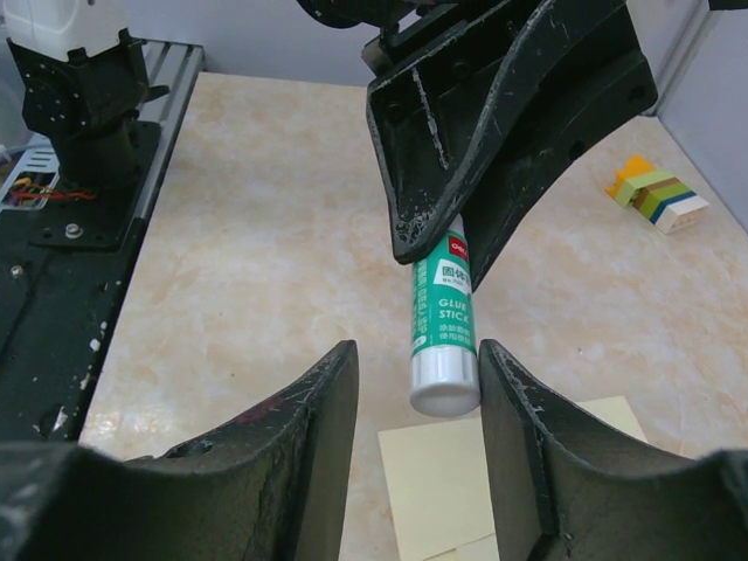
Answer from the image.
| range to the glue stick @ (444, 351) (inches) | 5 |
